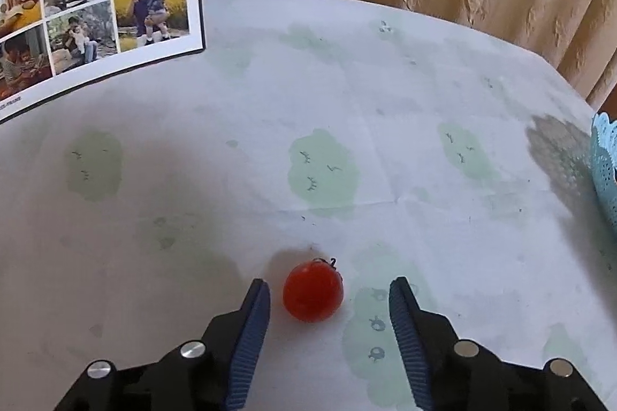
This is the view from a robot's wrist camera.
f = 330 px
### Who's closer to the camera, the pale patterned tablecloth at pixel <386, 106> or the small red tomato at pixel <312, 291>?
The small red tomato

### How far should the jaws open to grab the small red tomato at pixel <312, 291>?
1.1 inches

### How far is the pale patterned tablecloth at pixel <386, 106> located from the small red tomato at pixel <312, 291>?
7.1 inches

